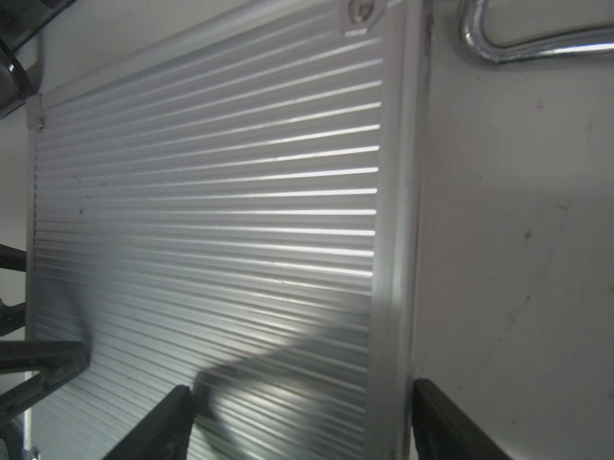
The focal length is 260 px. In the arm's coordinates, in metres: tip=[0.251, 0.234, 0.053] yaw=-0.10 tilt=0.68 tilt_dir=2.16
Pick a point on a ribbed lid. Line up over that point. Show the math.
Ribbed lid: at (207, 227)
Spot straight below the gripper: (286, 394)
Error right in the image: about -0.026 m
Error up in the image: about 0.055 m
Image right, in the arm's axes = (cos(yaw), sin(yaw)) = (cos(-0.10), sin(-0.10)) = (0.995, -0.100)
Image up, in the arm's axes = (-sin(yaw), cos(yaw)) = (0.100, 0.995)
Move = error right * image right + error up * image up = -0.026 * (0.995, -0.100) + 0.055 * (0.100, 0.995) = (-0.020, 0.057) m
New position = tip + move = (0.251, 0.234) + (-0.020, 0.057) = (0.231, 0.291) m
Distance to move = sqrt((-0.020)^2 + 0.057^2) = 0.060 m
Lined up to begin with (within 0.02 m)? 0.060 >= 0.02, so no
